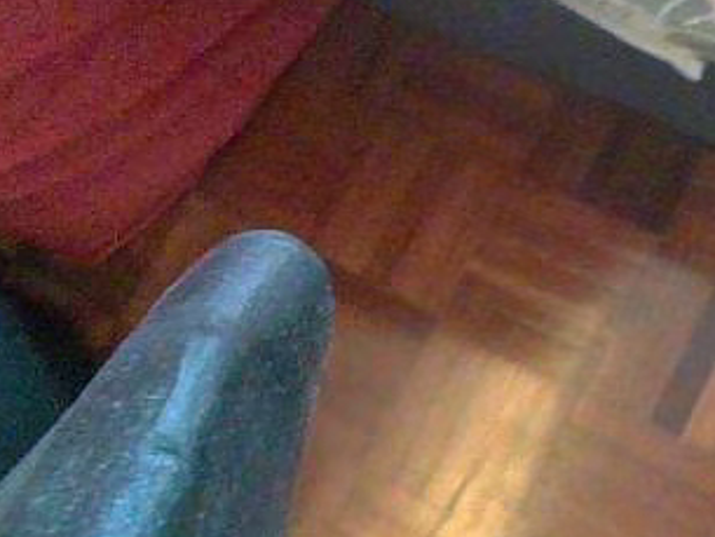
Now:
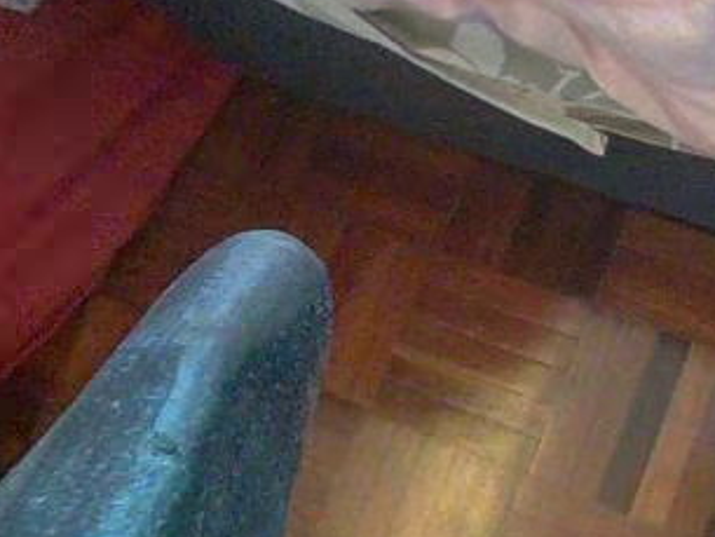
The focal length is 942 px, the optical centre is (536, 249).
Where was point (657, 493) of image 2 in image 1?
[709, 419]
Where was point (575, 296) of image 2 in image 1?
[646, 228]
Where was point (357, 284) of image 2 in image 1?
[437, 201]
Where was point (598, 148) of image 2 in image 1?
[695, 73]
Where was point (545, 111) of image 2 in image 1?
[646, 34]
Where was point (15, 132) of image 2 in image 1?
[137, 26]
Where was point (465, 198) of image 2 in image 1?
[547, 127]
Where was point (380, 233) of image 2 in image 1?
[463, 154]
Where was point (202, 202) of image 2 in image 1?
[295, 113]
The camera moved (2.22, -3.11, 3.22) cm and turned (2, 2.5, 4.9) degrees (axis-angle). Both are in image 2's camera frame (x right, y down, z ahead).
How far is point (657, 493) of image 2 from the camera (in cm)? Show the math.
In image 1: (709, 419)
Lens distortion: small
With the camera's turn undone = (709, 419) rotated by (-2, -2.5, -4.9) degrees = (683, 438)
Disparity in y = 438 - 493 = -55 px
Pixels from centre = 438 - 249 = 189 px
Depth = (focal length × move down - pixels from centre × move ahead) / disparity = (942 × (-3.11) - 189 × 3.22) / (-55) = (-2929.62 - 608.58) / (-55) = -3538.2 / (-55) = 64.3 cm
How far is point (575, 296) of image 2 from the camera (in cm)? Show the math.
In image 1: (646, 228)
Lens distortion: small
With the camera's turn undone = (646, 228) rotated by (-2, -2.5, -4.9) degrees = (604, 253)
Disparity in y = 253 - 296 = -43 px
Pixels from centre = 253 - 249 = 4 px
Depth = (focal length × move down - pixels from centre × move ahead) / disparity = (942 × (-3.11) - 4 × 3.22) / (-43) = (-2929.62 - 12.88) / (-43) = -2942.5 / (-43) = 68.4 cm
